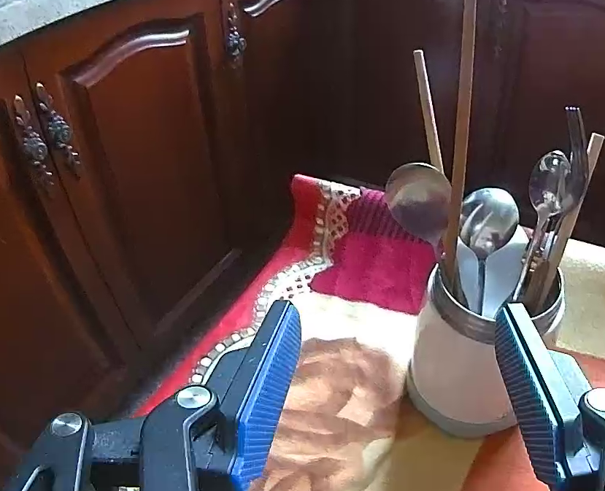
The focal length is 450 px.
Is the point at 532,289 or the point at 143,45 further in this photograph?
the point at 143,45

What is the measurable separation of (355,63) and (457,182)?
0.971 meters

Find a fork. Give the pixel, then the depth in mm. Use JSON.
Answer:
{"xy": [577, 146], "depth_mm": 225}

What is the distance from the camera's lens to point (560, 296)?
9.46 inches

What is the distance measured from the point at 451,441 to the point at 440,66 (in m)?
0.914

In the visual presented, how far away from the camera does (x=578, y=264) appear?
35.3 cm

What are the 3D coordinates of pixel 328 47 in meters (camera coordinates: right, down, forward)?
(0.053, -0.517, 1.102)

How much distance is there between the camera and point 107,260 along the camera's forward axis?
73.9cm

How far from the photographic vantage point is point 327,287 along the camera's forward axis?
1.440ft

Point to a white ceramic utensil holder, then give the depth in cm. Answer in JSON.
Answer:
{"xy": [460, 372], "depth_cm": 26.2}

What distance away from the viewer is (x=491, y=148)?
103.2cm

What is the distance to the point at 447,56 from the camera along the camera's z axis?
95.1cm

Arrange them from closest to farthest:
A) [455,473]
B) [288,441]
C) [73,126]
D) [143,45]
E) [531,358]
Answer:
[531,358] < [455,473] < [288,441] < [73,126] < [143,45]

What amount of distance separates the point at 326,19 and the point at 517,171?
627mm

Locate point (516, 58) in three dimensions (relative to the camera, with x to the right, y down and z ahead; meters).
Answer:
(0.465, -0.419, 0.858)

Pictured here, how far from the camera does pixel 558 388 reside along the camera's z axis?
8.0cm

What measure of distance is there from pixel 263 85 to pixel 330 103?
12.66 inches

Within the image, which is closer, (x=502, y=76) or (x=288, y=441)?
(x=288, y=441)

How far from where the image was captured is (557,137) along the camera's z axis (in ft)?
2.983
